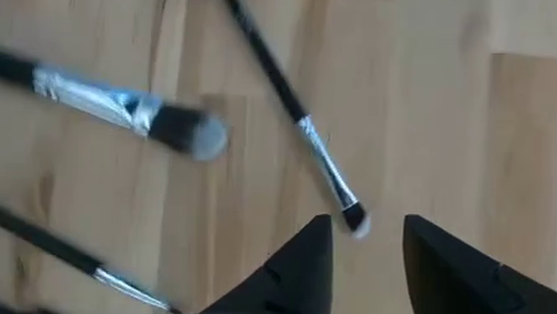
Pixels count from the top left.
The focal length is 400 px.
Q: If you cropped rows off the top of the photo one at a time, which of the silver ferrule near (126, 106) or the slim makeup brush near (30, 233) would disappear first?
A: the silver ferrule
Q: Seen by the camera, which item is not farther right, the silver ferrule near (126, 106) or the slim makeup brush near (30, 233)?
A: the slim makeup brush
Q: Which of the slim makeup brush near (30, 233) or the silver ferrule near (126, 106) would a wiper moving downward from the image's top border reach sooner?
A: the silver ferrule
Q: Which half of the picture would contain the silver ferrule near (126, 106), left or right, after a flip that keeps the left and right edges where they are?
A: left
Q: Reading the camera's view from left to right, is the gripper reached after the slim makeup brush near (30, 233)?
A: yes
